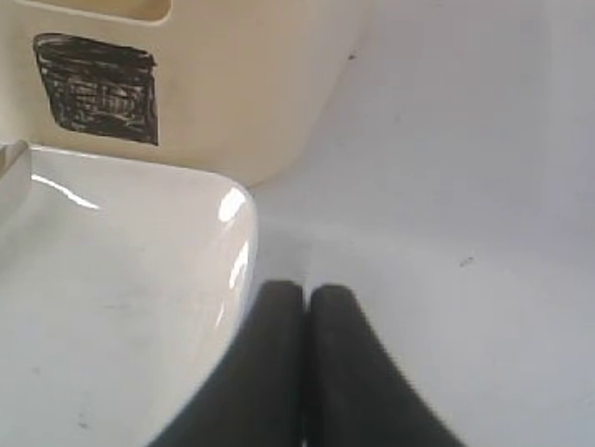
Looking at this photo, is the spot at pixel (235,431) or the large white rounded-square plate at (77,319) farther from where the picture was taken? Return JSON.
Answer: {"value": "large white rounded-square plate at (77,319)"}
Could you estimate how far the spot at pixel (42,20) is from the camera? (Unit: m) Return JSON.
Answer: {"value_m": 0.333}
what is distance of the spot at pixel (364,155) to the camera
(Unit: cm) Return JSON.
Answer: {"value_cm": 41.6}
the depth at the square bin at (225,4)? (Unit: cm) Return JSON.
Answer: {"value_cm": 30.8}
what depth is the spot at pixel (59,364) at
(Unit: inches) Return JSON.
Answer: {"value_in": 12.4}
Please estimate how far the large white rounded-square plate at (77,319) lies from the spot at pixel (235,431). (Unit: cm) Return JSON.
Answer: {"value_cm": 26.2}
